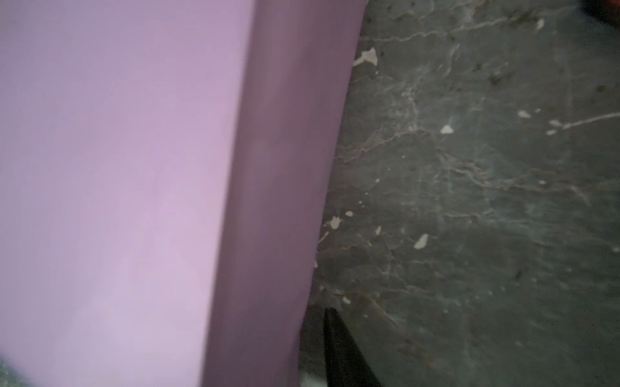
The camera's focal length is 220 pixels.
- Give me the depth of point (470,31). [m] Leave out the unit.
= 0.090
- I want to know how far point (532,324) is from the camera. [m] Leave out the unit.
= 0.082
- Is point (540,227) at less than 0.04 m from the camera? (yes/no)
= no
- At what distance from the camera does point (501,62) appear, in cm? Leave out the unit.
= 8.7
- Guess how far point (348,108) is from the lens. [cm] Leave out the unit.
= 10.1
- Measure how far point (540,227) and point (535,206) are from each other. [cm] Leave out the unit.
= 0.8
